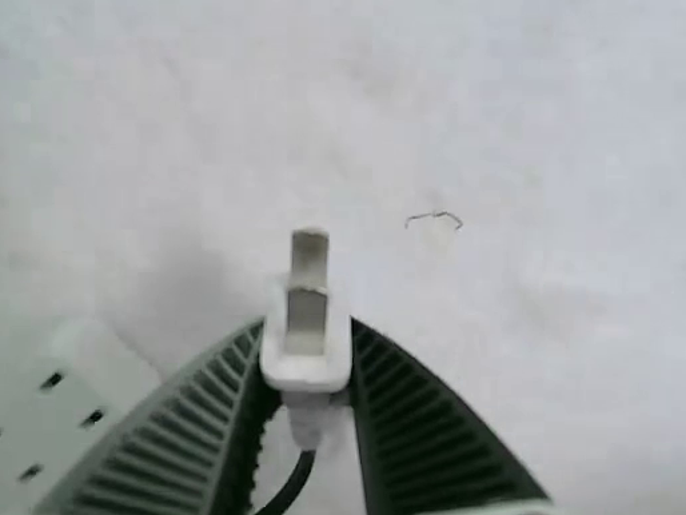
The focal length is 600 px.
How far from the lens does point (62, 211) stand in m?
0.163

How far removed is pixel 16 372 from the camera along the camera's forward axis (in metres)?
0.164

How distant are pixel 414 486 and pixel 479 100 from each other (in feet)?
0.354

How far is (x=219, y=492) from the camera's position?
85mm

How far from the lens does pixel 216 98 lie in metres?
0.162

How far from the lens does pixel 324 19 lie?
0.529 ft

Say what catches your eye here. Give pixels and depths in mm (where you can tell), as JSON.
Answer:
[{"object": "outlet", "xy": [16, 431]}, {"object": "plug", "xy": [307, 331], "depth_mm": 112}]

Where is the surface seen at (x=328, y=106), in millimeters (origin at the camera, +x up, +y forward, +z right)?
(41, 163, -4)

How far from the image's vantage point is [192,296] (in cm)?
16.4

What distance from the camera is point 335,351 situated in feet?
0.369

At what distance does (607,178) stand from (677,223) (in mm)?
22

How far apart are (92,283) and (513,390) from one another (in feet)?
0.390

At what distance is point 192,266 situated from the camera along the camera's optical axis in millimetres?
164

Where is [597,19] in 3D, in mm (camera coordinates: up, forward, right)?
(63, 161, 67)

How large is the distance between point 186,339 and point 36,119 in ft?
0.236
